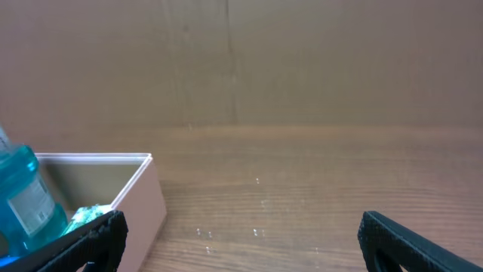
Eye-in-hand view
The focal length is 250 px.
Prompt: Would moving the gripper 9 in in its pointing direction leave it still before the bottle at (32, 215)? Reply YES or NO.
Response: NO.

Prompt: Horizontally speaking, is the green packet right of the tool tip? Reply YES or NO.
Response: NO.

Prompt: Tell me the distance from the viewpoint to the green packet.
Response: 12.7 in.

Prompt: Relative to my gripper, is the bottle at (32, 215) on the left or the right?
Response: Left.

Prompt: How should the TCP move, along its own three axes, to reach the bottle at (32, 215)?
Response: 9.6 in left, 5.2 in down and 5.8 in forward.

